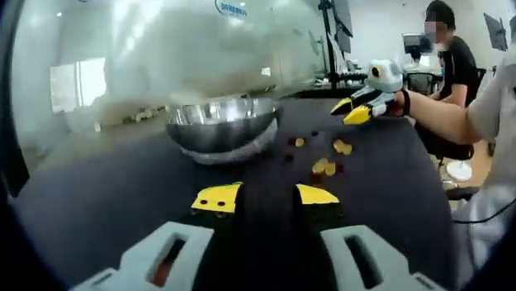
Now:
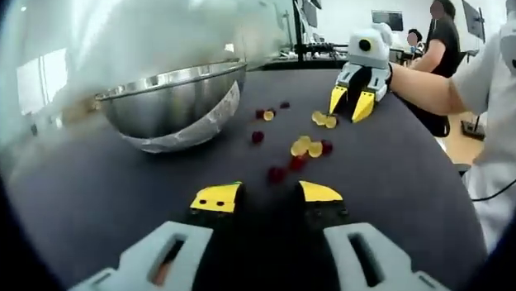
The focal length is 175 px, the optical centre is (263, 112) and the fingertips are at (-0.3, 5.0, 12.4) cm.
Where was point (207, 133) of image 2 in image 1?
[251, 153]
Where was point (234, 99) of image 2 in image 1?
[273, 130]
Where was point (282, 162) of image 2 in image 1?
[306, 178]
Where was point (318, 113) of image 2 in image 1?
[339, 141]
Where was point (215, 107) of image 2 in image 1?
[259, 136]
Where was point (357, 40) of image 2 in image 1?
[371, 68]
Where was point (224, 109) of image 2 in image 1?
[266, 137]
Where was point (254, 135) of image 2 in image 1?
[286, 156]
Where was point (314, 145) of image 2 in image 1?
[330, 165]
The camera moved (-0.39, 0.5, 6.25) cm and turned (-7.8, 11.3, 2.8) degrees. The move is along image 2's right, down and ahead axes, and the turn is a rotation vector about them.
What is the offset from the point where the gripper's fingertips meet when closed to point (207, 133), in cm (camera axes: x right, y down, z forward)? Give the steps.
Same point in image 1: (251, 153)
Lens distortion: too large to triangulate
Estimated depth ≈ 17.1 cm
Right of the camera ≈ -5.7 cm
Down from the camera ≈ 2.2 cm
Offset = (right, down, depth) - fingertips = (-5.7, 2.2, 17.1) - (-0.3, 5.0, 12.4) = (-5.4, -2.8, 4.7) cm
If I closed now, would that point be between the fingertips? no
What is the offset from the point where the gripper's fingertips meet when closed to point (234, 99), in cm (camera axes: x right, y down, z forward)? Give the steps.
Same point in image 1: (273, 130)
Lens distortion: small
Without the rotation = (273, 130) rotated by (7.8, -11.3, -2.8) degrees = (239, 106)
Disparity in y = 106 - 99 = 7 px, too small to triangulate
Estimated depth ≈ 18.0 cm
Right of the camera = (x - centre x) * depth / focal length = (234 - 263) * 18.0 / 175 = -3.0 cm
Down from the camera = (y - centre y) * depth / focal length = (99 - 112) * 18.0 / 175 = -1.3 cm
Offset = (right, down, depth) - fingertips = (-3.0, -1.3, 18.0) - (-0.3, 5.0, 12.4) = (-2.7, -6.3, 5.6) cm
If I closed now, would that point be between the fingertips? no
